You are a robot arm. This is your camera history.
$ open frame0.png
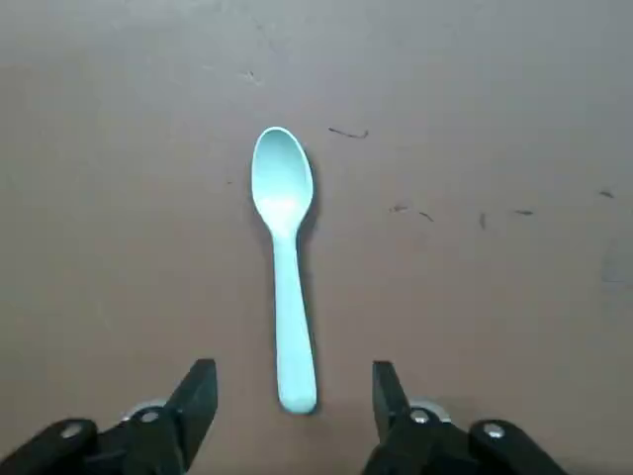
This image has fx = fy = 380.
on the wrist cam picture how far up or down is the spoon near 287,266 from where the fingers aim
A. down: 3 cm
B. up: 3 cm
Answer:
B.
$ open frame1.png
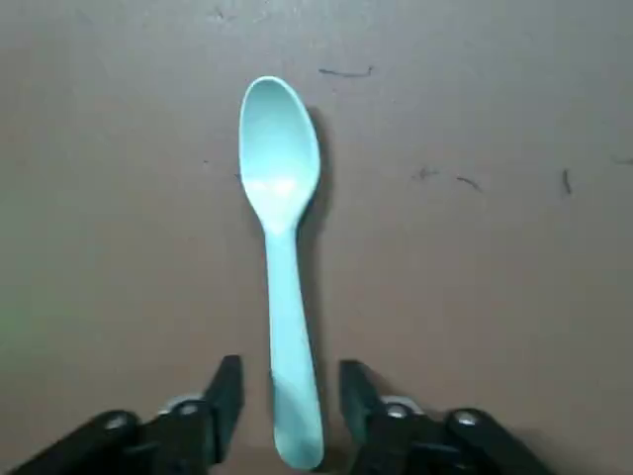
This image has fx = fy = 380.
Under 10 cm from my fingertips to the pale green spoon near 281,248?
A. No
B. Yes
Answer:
B.
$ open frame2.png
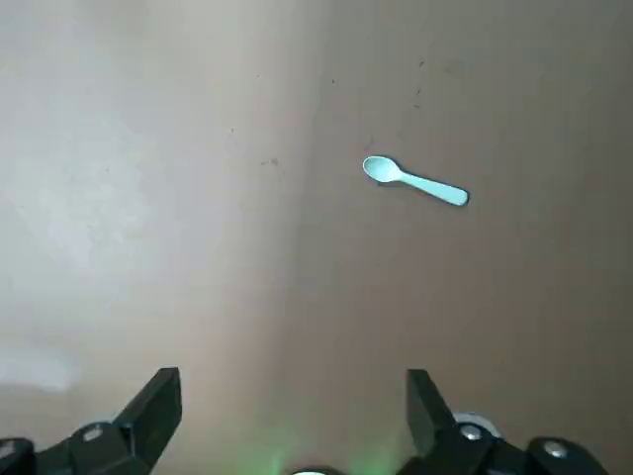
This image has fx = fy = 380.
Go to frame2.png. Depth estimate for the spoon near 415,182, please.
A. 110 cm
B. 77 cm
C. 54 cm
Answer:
C.
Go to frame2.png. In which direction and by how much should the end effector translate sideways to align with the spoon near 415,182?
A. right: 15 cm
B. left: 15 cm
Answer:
A.
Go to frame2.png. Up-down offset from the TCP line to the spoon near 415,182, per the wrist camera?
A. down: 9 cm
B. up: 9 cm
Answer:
B.
